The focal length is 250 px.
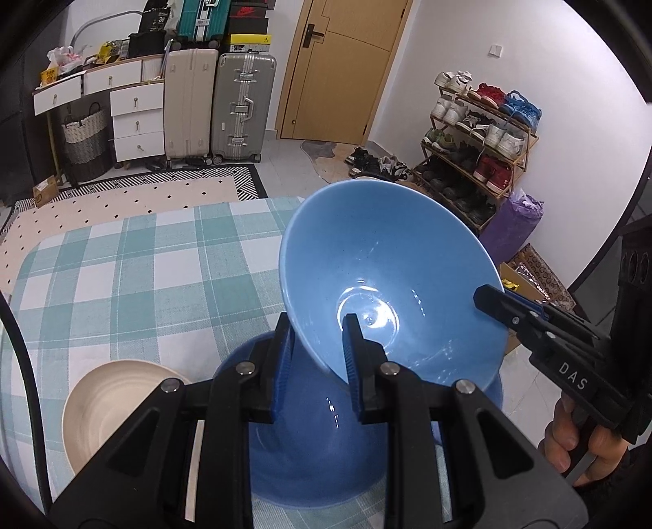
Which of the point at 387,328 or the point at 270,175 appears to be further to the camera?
the point at 270,175

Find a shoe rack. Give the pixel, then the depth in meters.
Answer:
(481,151), 1.390 meters

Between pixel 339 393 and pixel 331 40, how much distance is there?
2685mm

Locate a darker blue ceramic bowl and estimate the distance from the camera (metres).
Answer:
[318, 448], 0.250 metres

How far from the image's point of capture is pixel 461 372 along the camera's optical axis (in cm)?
14.7

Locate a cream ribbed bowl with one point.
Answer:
[106, 407]

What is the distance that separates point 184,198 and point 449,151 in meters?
1.870

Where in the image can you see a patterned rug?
(122,200)

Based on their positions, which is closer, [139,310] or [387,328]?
[387,328]

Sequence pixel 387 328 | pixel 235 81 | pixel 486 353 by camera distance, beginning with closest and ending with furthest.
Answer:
1. pixel 486 353
2. pixel 387 328
3. pixel 235 81

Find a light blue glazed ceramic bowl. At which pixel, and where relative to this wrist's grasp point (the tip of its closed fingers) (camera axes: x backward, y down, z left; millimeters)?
(387,265), offset (-81, -26, -60)

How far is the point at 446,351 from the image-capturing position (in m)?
0.171

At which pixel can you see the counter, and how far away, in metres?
(122, 285), 0.344 metres

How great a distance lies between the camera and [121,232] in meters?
0.422

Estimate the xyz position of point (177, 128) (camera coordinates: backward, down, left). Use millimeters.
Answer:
(-1442, -919, 1028)

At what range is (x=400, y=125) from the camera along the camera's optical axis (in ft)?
7.406

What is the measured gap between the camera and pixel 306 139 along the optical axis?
2.576m

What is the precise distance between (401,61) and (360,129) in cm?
98.5

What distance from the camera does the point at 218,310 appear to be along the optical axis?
37.3 cm

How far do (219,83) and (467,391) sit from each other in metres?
1.910

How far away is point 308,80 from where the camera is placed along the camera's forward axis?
2051 mm

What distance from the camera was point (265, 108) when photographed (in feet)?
5.303

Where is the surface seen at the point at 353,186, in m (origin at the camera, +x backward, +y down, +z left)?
(-0.176, -0.050, -0.025)
